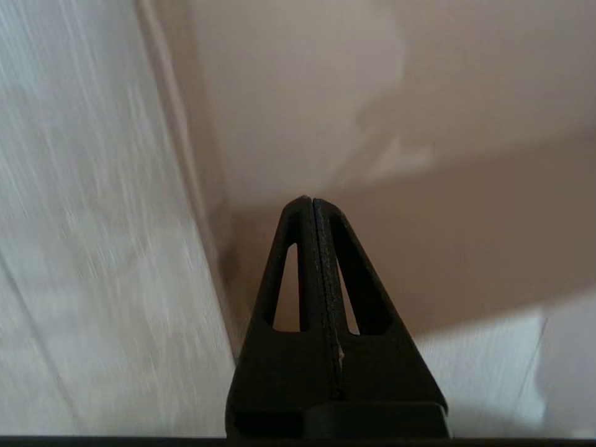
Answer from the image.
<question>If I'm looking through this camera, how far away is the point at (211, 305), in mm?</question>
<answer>274</answer>
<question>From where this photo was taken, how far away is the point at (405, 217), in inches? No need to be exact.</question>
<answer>10</answer>
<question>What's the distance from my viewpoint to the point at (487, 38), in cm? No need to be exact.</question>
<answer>26</answer>
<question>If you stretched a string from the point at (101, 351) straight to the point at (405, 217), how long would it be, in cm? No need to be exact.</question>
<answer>22</answer>
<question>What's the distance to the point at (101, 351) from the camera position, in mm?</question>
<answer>263</answer>
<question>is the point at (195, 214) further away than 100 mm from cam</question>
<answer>yep</answer>
